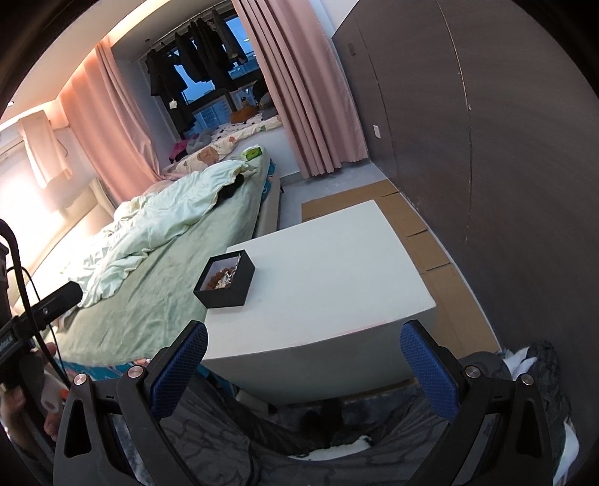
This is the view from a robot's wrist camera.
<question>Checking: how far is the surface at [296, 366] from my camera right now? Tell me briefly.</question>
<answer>From the lens, the surface at [296, 366] is about 15 inches away.</answer>
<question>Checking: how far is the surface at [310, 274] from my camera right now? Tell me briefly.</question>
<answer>From the lens, the surface at [310, 274] is about 18 inches away.</answer>
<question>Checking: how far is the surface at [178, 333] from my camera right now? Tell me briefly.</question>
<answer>From the lens, the surface at [178, 333] is about 18 inches away.</answer>
